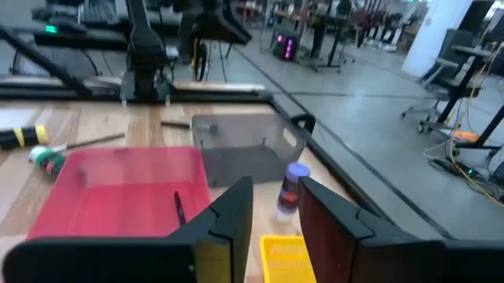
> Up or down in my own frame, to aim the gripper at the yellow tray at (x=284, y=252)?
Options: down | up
down
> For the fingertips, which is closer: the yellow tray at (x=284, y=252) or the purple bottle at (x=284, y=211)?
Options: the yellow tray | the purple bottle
the yellow tray
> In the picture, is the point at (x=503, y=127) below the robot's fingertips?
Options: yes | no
no
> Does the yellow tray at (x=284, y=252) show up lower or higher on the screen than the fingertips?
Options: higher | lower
lower
